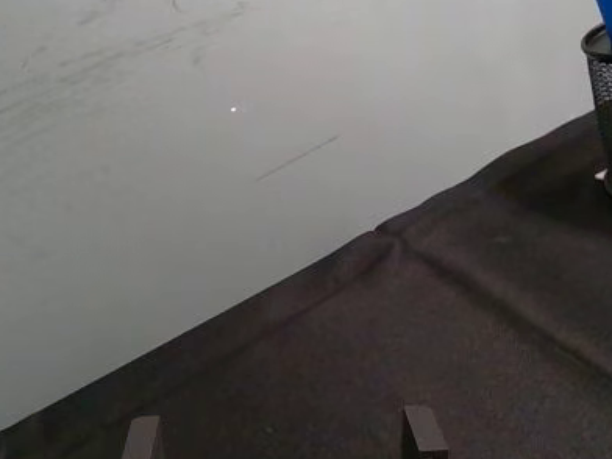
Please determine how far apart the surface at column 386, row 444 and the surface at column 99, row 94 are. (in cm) 46.5 centimeters
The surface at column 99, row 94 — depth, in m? Depth: 0.608 meters.
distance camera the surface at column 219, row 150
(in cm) Somewhere near 68.4 centimeters.
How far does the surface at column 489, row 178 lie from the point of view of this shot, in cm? Somewhere near 45.6 centimeters.
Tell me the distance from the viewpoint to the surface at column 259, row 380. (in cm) Close to 35.7 centimeters.
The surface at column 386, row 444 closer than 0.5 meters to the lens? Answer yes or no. Yes
